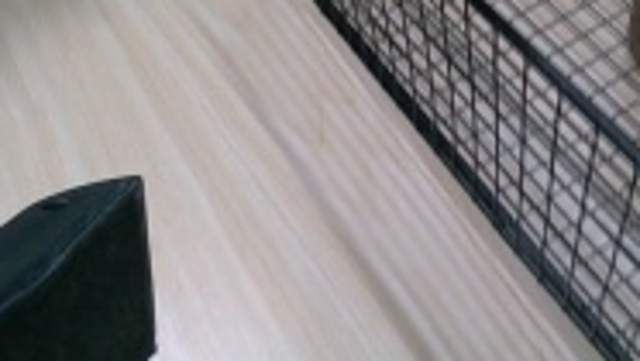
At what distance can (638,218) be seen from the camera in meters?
0.23

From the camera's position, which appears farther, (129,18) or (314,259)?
(129,18)

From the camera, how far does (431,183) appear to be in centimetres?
28.2

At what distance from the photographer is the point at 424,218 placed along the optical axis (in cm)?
27.5

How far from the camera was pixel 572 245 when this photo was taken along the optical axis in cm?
25.4

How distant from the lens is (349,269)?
0.27 meters

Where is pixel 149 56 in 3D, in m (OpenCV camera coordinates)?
(-0.076, -0.057, 0.352)

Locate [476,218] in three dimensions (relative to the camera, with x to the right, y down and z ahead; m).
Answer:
(0.058, 0.014, 0.270)

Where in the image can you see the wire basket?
(524, 132)

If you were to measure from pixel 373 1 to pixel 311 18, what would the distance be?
0.03 metres

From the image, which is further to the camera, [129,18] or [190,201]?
[129,18]

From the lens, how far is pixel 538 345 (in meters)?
0.24

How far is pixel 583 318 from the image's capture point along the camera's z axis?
0.24m

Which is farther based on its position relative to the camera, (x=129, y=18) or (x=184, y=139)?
(x=129, y=18)

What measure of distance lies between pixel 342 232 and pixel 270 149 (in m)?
0.05

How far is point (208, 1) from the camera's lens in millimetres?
365

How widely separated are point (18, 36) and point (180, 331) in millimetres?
187

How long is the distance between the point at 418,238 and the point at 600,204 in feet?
0.22
